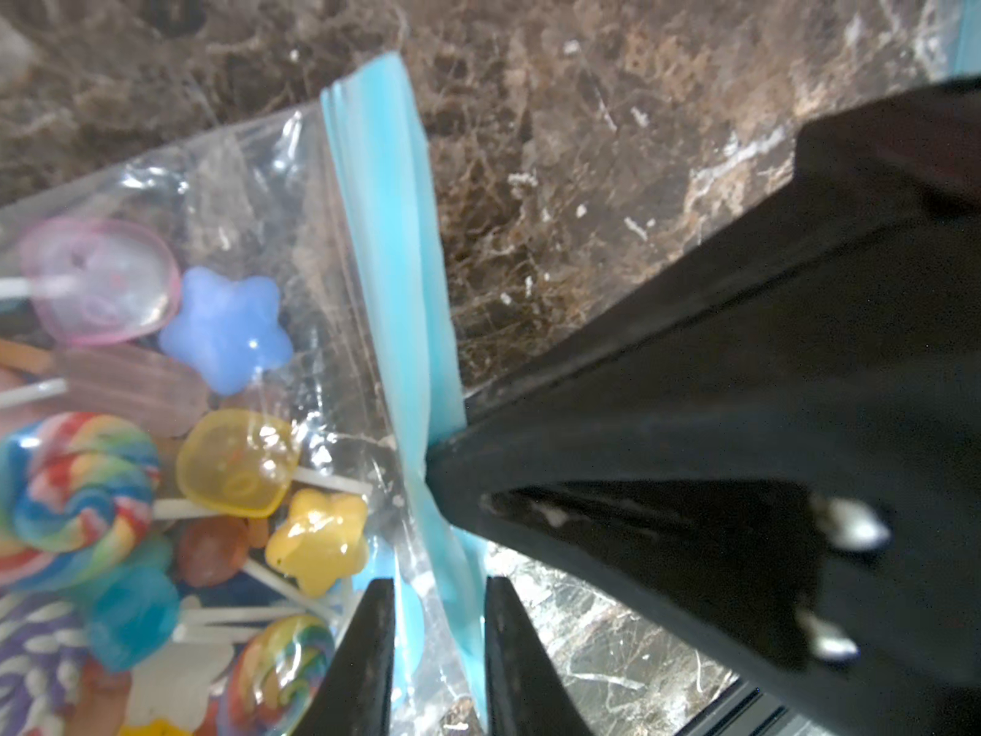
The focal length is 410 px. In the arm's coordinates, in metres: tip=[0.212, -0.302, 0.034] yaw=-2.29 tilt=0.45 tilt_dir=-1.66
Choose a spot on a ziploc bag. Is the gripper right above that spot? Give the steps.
Ziploc bag: at (65, 584)
Spot straight below the gripper: (407, 541)
Error right in the picture ≈ -0.065 m
Error up in the picture ≈ 0.023 m (measured in the arm's xy plane; from this camera angle, the point appears below the landing spot)
Picture right, in the arm's axes = (cos(yaw), sin(yaw)) = (cos(-2.29), sin(-2.29)) = (-0.659, -0.752)
Picture up, in the arm's axes = (-sin(yaw), cos(yaw)) = (0.752, -0.659)
Move = error right * picture right + error up * picture up = -0.065 * (-0.659, -0.752) + 0.023 * (0.752, -0.659) = (0.060, 0.034) m
Goal = tip + move = (0.212, -0.302) + (0.060, 0.034) = (0.272, -0.268) m
Length of the move = sqrt(0.060^2 + 0.034^2) = 0.069 m
Lined up (within 0.02 m)? 0.069 >= 0.02, so no
